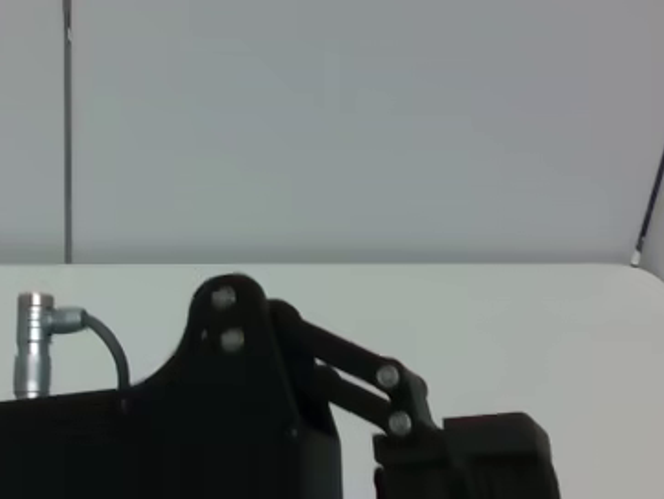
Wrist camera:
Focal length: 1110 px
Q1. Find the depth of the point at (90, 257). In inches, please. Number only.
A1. 28.9

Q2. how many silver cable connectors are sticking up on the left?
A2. just one

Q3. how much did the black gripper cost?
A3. can't tell from the photo

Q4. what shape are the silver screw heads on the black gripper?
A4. round

